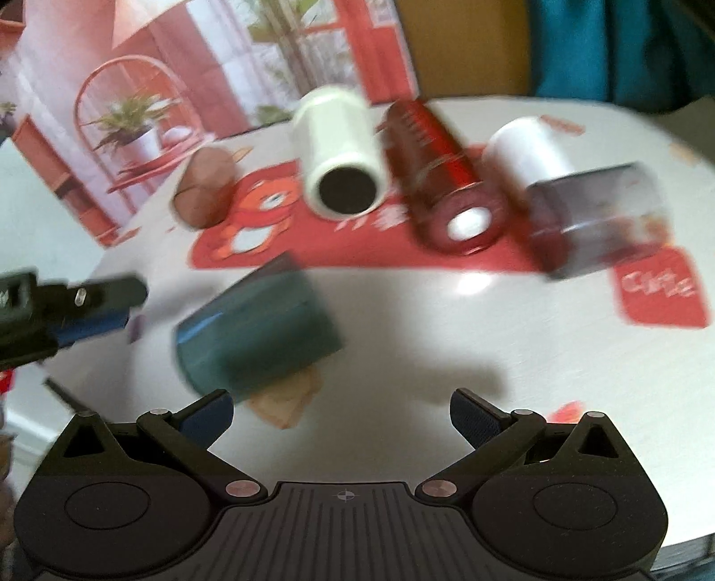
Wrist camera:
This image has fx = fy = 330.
<question>Which is closest to the camera between the spot at pixel <149, 219> and the white cup at pixel <340, 159>?</question>
<answer>Pretty sure it's the white cup at pixel <340, 159>.</answer>
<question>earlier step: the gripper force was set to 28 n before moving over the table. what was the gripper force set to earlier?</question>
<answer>it was set to 28 n.</answer>
<question>which of the red bottle at pixel <443, 179> and the white-and-smoky bottle at pixel <577, 206> does the camera see from farther away</question>
<answer>The red bottle is deeper.</answer>
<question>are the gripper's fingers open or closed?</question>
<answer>they're open, with a gap between them.</answer>
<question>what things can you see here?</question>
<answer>a teal cup-like object, a small brown cup, a few bottle-like containers, a printed table and a black gripper.</answer>
<question>What is the depth value of the spot at pixel <384, 51>, in centimetres? A rough figure will do.</question>
<answer>About 51 centimetres.</answer>
<question>How far back from the lens is the brown cup at pixel <206, 192>, in centimetres? A rough figure will do.</question>
<answer>It's roughly 32 centimetres from the lens.</answer>
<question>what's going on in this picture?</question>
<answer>a black gripper is reaching over a white table with cartoon prints, where several cups and bottle-like containers are scattered about.</answer>
